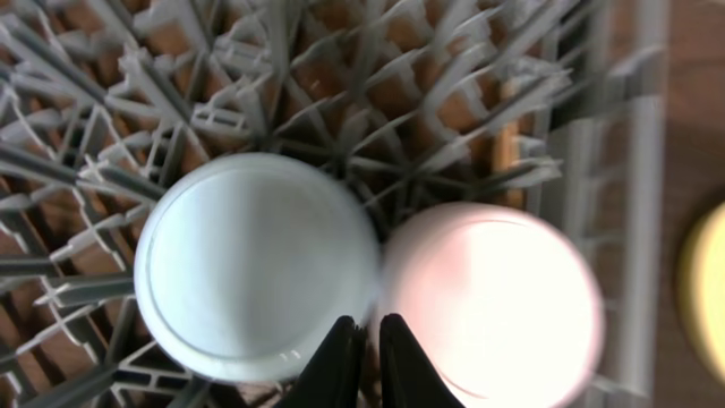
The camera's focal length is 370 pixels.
Query: Suppose someone pokes the yellow plate at (700,282) so it slides right in the picture; does it go toward the centre or away from the centre of the frame?
A. away from the centre
B. toward the centre
Result: A. away from the centre
Query: For someone behind the camera facing the same way, is the dish rack at (152,86) on their left-hand side?
A. yes
B. no
Result: A. yes
